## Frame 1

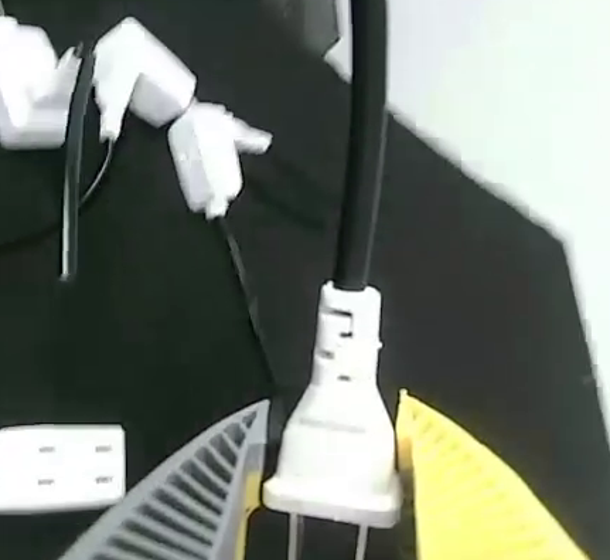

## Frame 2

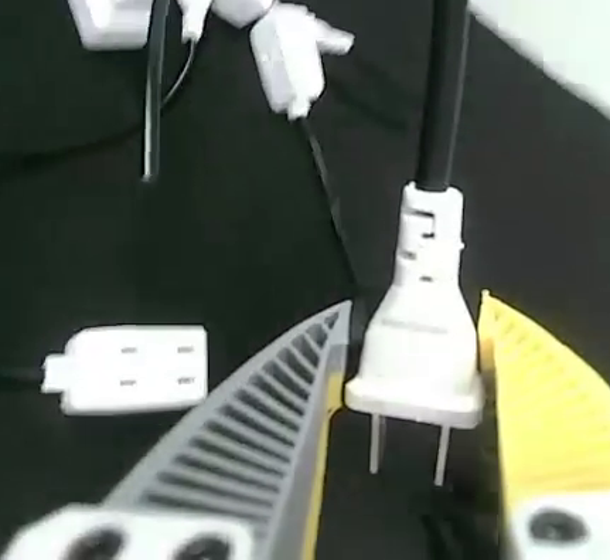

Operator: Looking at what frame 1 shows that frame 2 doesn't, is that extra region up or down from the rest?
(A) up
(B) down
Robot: (A)
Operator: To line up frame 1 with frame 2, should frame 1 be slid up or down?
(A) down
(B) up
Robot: (B)
